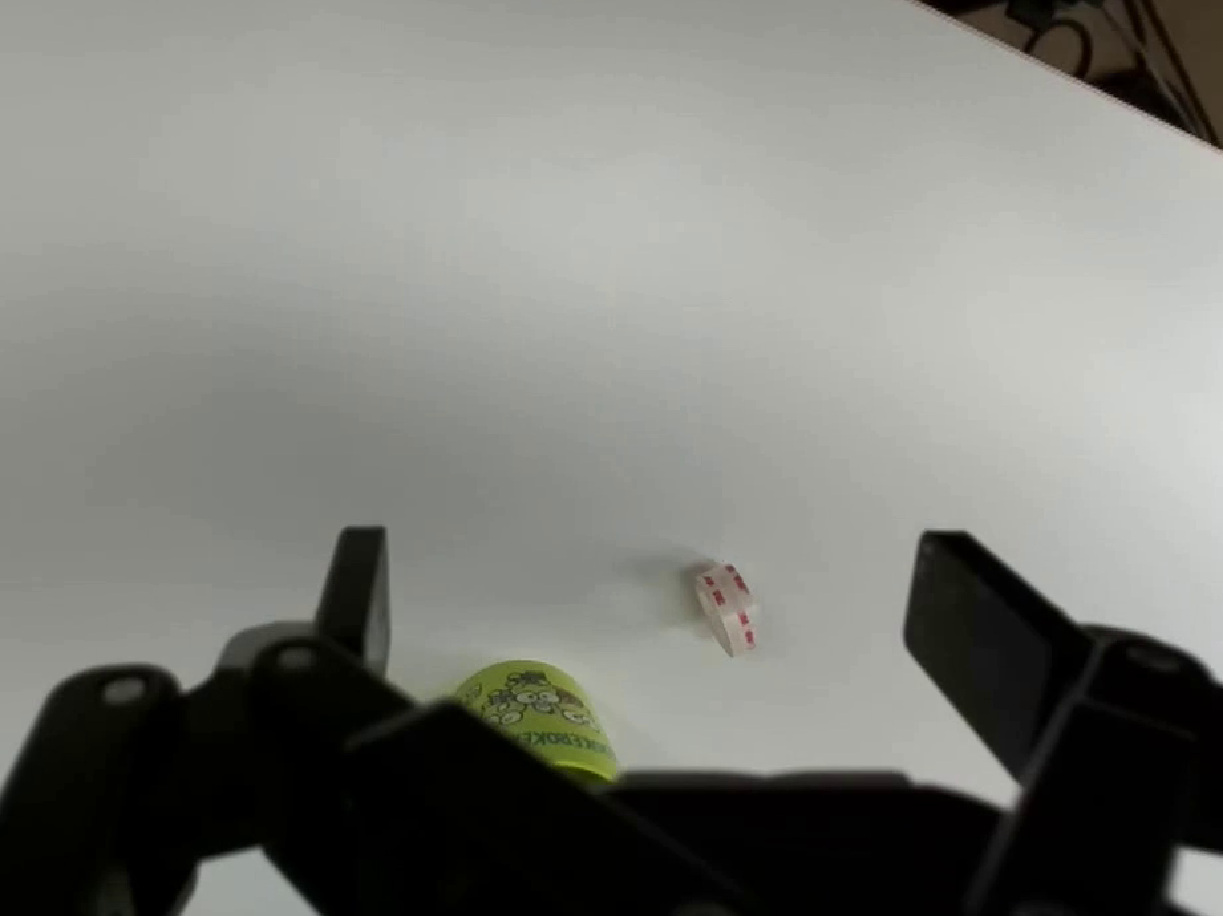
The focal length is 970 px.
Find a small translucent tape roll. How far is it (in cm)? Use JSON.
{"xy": [724, 595], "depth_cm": 47.5}
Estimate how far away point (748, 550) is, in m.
0.508
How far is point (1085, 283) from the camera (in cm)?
48.8
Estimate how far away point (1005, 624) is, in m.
0.132
